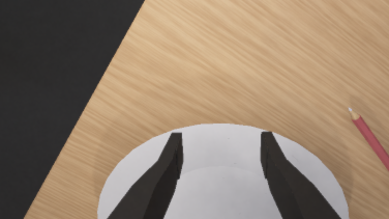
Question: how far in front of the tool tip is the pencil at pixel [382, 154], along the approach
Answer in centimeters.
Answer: roughly 5.3 centimeters

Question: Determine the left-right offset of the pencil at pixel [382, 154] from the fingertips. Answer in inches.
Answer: right: 5.5 inches

